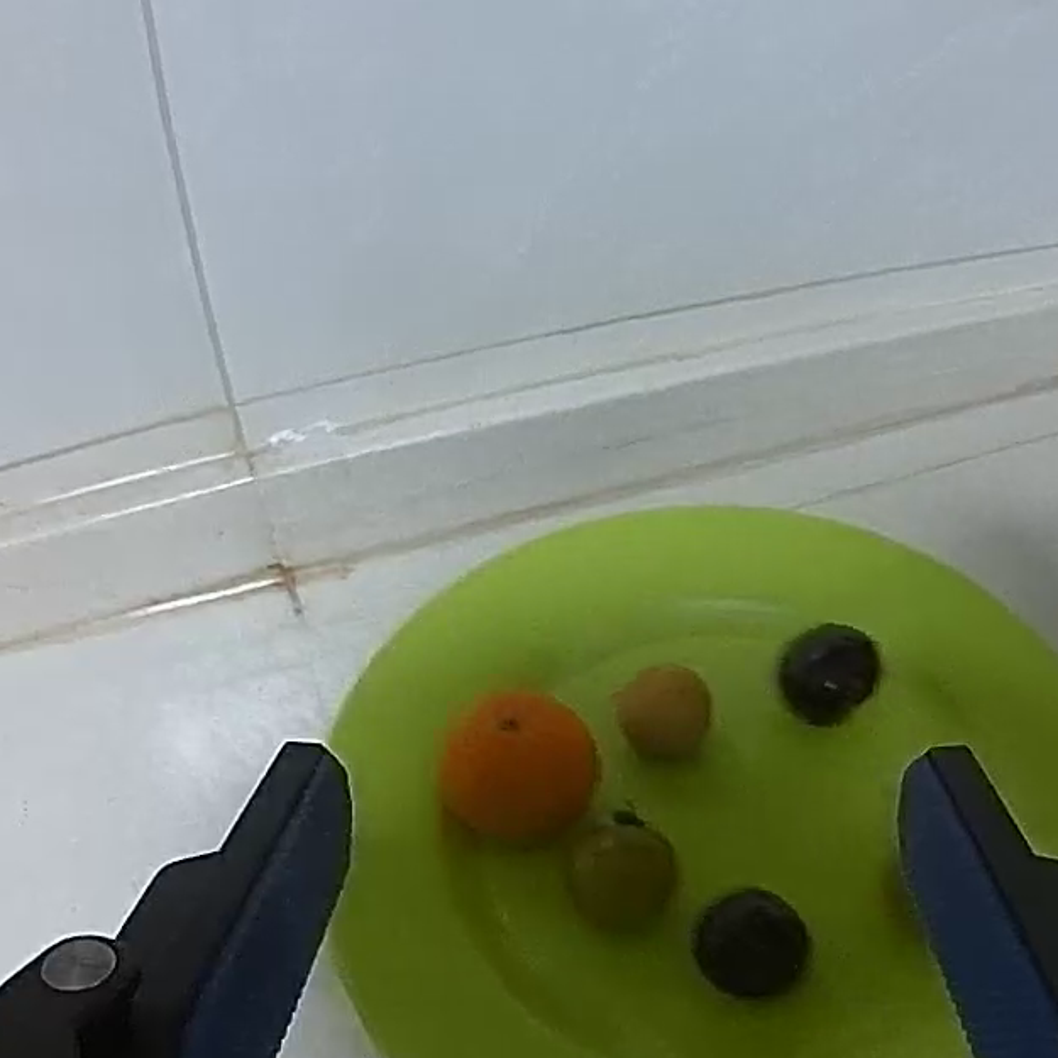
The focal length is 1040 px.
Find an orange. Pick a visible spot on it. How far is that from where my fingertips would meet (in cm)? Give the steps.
Where the fingertips would meet: pixel (621, 763), depth ≈ 13.1 cm
Orange: pixel (518, 764), depth ≈ 25.2 cm
Ahead = object depth − fingertip depth = 25.2 − 13.1 = 12.1 cm
Right of the fingertips ≈ -2.6 cm
Down from the fingertips ≈ 3.3 cm
Total distance = √(ahead² + right² + down²) = √(12.1² + (-2.6)² + 3.3²) = 12.8 cm
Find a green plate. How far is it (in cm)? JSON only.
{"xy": [584, 1053], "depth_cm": 21.4}
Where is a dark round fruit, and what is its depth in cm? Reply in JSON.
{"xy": [754, 947], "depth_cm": 22.1}
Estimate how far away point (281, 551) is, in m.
0.343
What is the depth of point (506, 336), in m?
0.343
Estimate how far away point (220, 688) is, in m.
0.311
